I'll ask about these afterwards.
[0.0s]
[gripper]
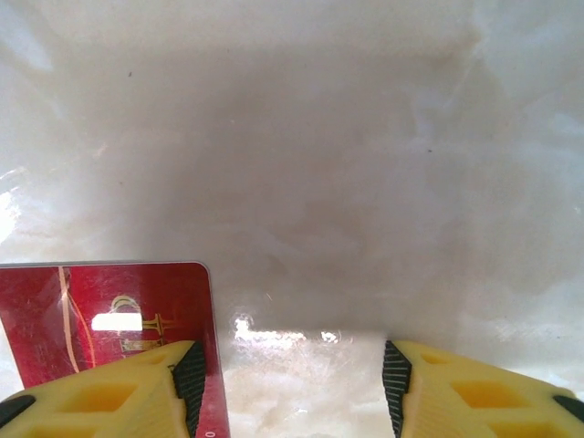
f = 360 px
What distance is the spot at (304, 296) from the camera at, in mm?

88

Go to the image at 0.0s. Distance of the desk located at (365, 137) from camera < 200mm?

yep

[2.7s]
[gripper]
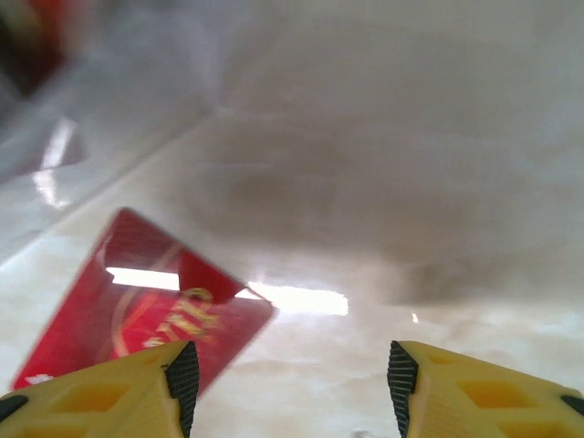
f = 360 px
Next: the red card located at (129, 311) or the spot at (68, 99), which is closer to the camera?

spot at (68, 99)

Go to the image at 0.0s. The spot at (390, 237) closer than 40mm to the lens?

nope

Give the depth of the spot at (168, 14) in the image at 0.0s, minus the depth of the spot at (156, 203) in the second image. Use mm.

-28

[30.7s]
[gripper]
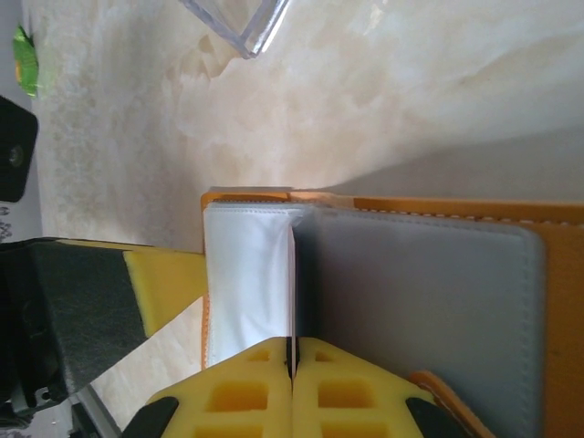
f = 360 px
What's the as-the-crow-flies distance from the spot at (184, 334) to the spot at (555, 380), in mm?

177

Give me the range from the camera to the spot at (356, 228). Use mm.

104

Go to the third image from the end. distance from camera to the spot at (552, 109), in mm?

74

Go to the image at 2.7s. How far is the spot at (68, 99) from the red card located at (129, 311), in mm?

62

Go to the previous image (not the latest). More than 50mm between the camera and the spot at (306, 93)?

yep

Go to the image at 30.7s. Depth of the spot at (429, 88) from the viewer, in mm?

88

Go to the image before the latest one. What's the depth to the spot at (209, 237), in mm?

100

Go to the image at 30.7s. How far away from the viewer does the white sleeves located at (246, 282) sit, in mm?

140

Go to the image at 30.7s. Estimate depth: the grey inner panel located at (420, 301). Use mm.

90

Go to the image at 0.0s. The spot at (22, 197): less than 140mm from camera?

yep

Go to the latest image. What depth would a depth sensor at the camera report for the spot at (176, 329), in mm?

211

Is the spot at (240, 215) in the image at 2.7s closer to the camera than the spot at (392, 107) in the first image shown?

nope

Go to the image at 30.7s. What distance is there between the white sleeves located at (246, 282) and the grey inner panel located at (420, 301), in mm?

70

